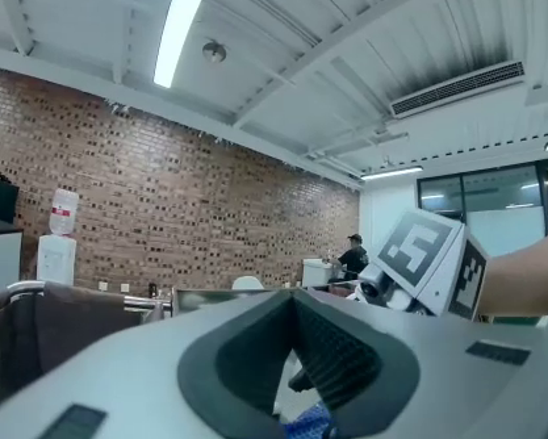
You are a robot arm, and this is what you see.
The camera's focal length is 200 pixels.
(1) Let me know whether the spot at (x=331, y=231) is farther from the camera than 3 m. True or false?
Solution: true
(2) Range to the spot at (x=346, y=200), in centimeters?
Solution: about 543 cm
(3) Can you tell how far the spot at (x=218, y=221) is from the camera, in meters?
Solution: about 3.34 m
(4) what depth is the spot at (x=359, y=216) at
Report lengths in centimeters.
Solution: about 564 cm
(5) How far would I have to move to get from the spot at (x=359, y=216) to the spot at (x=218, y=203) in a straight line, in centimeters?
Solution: about 421 cm
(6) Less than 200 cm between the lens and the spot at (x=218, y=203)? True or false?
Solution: false
